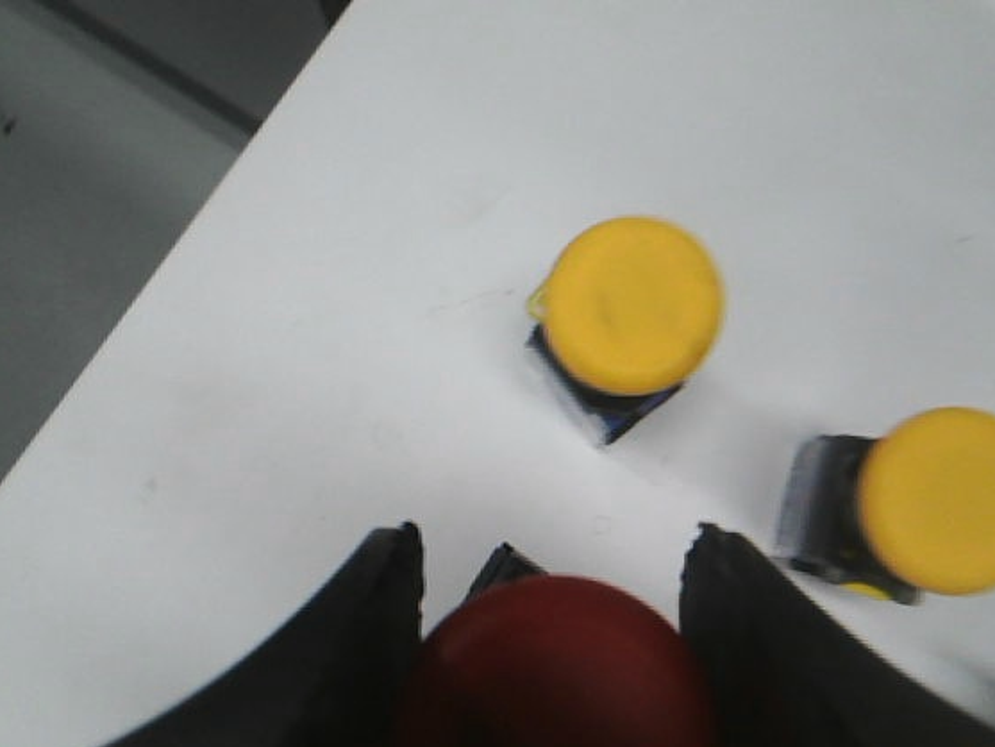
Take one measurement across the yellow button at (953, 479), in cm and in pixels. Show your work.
Physical size ≈ 3.7 cm
Edges: (953, 408), (953, 594)
Size in pixels = 594 - 408 = 186 px
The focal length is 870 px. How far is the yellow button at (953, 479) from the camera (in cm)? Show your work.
Distance = focal length · physical size / size in pixels = 870 · 3.7 / 186 = 17.3 cm
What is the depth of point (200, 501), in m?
0.241
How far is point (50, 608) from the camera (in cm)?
23.5
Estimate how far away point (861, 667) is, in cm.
8.7
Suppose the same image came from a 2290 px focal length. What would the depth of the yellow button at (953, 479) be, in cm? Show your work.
Distance = focal length · physical size / size in pixels = 2290 · 3.7 / 186 = 45.6 cm
